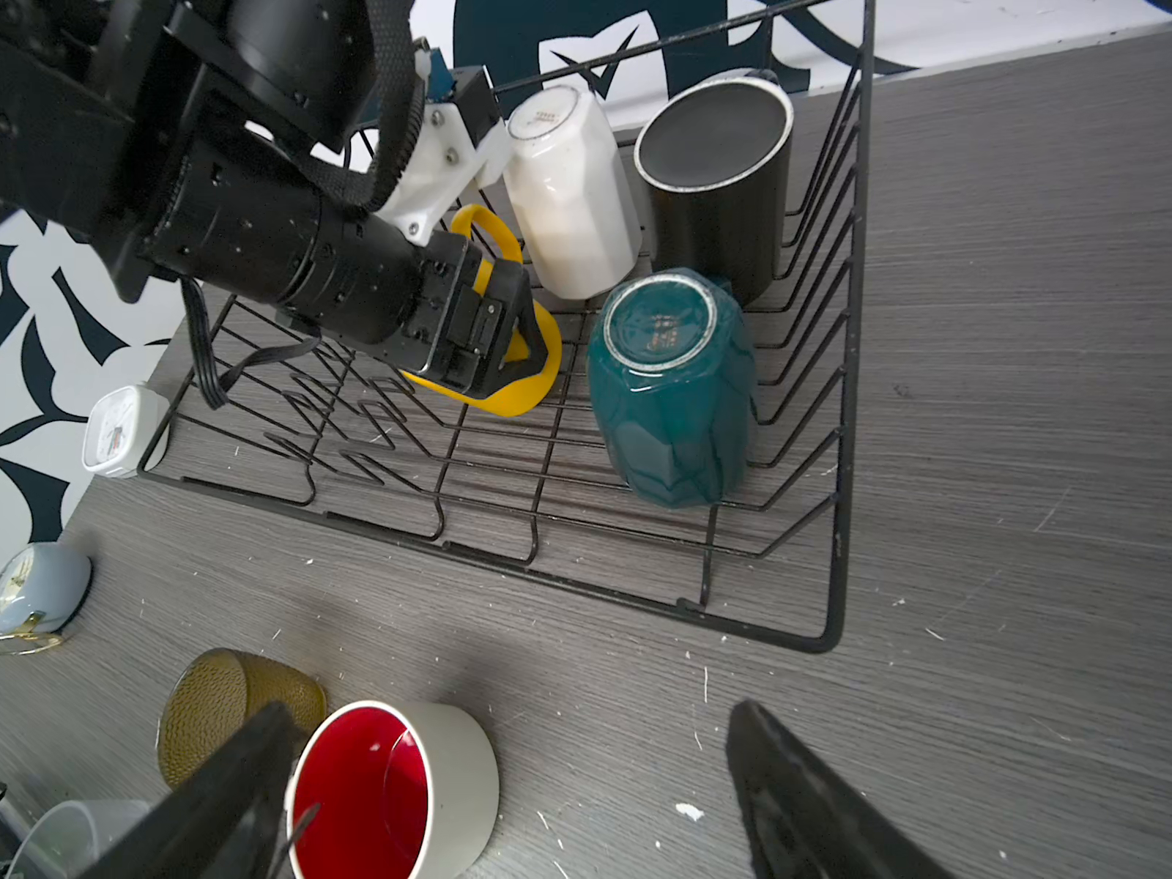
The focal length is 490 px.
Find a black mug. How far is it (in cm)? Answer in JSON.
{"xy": [717, 191], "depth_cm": 25.0}
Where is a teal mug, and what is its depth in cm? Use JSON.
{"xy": [671, 389], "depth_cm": 20.2}
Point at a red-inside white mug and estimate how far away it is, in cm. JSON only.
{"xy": [389, 792], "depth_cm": 30.7}
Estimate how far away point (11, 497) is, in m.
0.607
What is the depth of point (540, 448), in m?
0.367
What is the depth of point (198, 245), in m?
0.174
